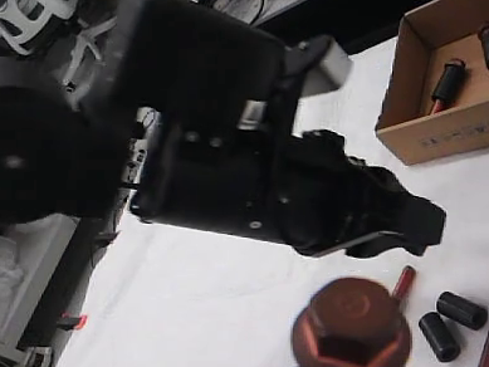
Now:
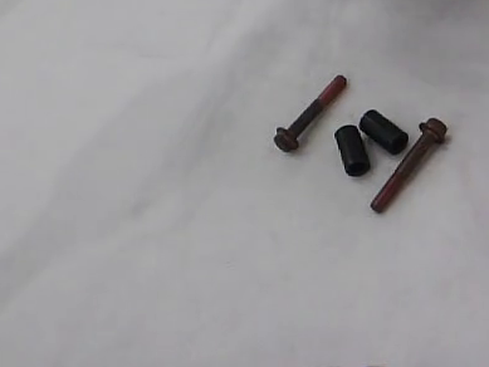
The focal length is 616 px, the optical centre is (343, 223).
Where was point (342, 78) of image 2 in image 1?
[409, 268]
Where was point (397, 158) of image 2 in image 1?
[482, 334]
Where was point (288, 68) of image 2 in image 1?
[360, 271]
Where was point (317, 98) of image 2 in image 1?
[392, 295]
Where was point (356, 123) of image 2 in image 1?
[434, 309]
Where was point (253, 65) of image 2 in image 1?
[330, 278]
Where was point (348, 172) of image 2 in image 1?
[441, 360]
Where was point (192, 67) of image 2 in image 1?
[280, 294]
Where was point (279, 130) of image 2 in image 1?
hidden
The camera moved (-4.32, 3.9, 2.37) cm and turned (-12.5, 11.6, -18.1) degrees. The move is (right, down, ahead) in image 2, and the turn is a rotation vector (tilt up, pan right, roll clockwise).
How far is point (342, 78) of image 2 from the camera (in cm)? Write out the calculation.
Match in image 1: (409, 268)
Lens distortion: small
Without the rotation = (409, 268) rotated by (12.5, -11.6, 18.1) degrees = (289, 133)
Parallax in y = 133 - 78 = 55 px
Pixels from centre = 133 - 223 = -90 px
Depth = (focal length · move down - pixels from centre · move ahead) / parallax = (616 · 3.9 - (-90) · 2.37) / 55 = (2402.4 - (-213.3)) / 55 = 2615.7 / 55 = 47.6 cm
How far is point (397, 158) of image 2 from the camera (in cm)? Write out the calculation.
Match in image 1: (482, 334)
Lens distortion: small
Without the rotation = (482, 334) rotated by (12.5, -11.6, 18.1) degrees = (336, 216)
Parallax in x = 336 - 397 = -61 px
Pixels from centre = 336 - 343 = -7 px
Depth = (focal length · move right - pixels from centre · move ahead) / parallax = (616 · (-4.32) - (-7) · 2.37) / (-61) = (-2661.12 - (-16.59)) / (-61) = -2644.53 / (-61) = 43.4 cm
